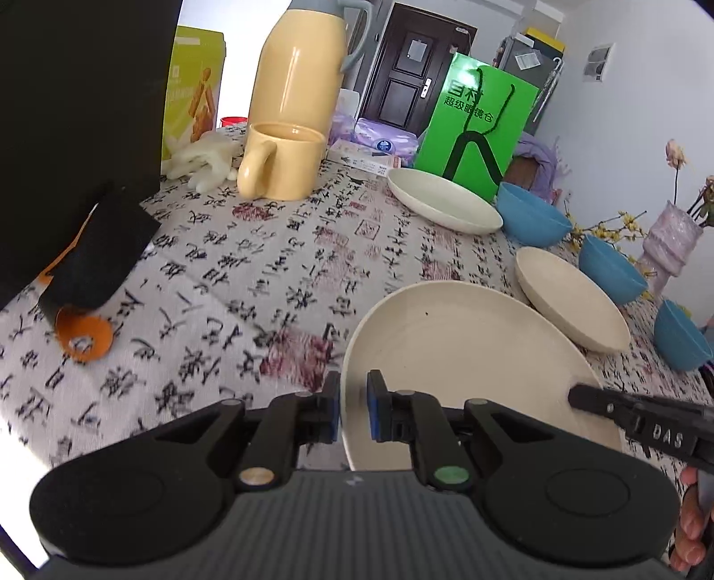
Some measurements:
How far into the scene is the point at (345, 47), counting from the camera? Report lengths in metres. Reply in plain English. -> Along the camera's viewing axis, the point at (345, 47) is 0.399 m out.
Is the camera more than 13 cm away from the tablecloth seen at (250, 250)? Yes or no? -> Yes
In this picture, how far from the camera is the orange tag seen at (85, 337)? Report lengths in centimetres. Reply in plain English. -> From the lens, the orange tag seen at (85, 337) is about 16.4 cm away.
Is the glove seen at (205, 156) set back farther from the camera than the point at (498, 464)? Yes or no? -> Yes
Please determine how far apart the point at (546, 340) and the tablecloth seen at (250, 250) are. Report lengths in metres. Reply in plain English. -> The distance from the point at (546, 340) to the tablecloth seen at (250, 250) is 0.258 m.
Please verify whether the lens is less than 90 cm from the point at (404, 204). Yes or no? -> Yes
